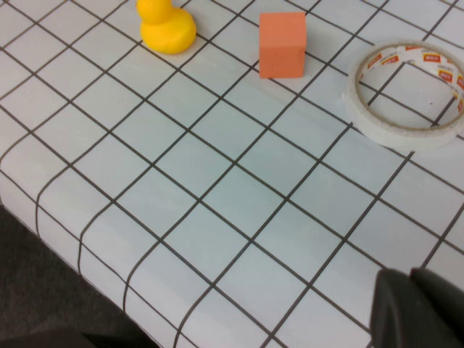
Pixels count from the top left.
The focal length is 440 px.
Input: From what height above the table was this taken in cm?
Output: It's 28.5 cm up.
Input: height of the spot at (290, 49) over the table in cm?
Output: It's 3.1 cm up.
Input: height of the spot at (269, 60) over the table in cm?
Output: Its height is 1.9 cm.
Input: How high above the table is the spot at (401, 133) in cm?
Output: Its height is 1.8 cm.
